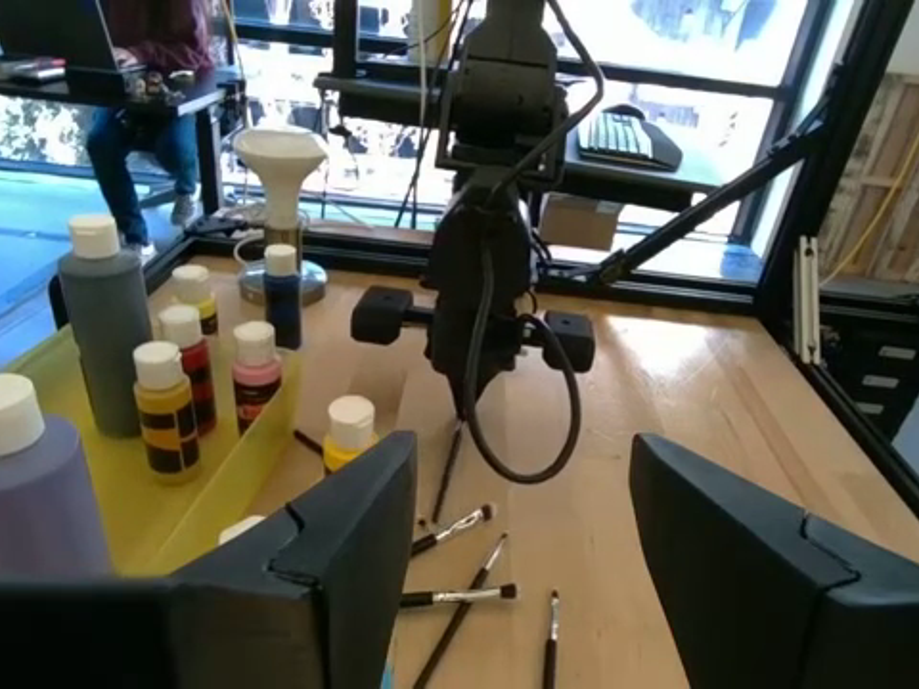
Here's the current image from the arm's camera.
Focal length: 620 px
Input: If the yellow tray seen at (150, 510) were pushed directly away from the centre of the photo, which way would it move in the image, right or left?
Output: left
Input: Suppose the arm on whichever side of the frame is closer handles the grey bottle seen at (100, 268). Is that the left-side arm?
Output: yes
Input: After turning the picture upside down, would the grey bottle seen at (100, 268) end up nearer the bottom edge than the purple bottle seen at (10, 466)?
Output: yes
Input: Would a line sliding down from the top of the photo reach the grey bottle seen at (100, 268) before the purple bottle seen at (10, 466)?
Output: yes
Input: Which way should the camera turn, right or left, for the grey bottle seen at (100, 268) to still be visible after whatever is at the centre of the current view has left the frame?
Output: left
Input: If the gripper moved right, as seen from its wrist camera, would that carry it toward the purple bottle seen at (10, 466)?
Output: no
